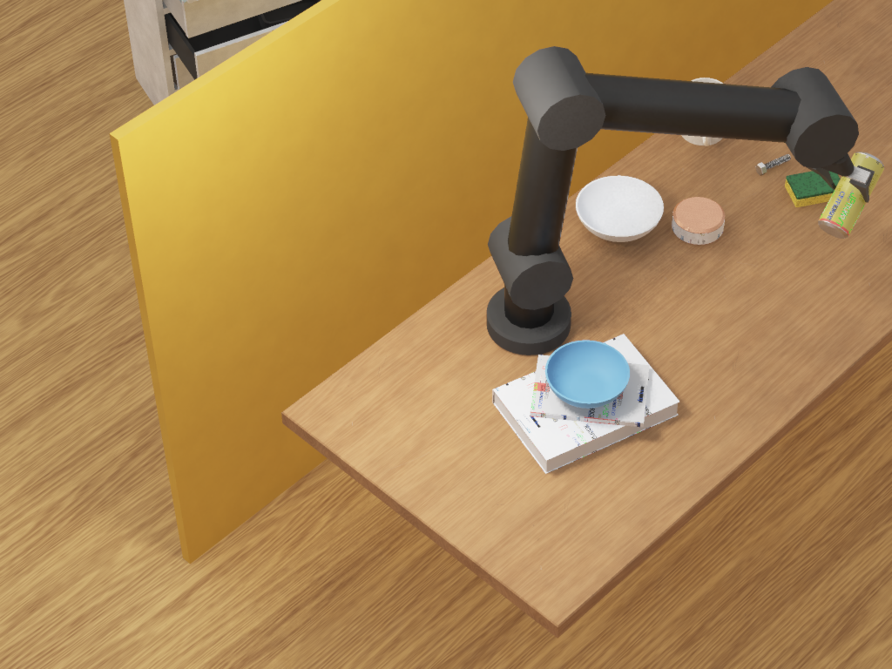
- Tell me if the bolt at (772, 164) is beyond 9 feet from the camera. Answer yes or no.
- Yes
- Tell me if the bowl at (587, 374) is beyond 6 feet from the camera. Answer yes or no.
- Yes
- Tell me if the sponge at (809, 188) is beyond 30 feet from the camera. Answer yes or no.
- No
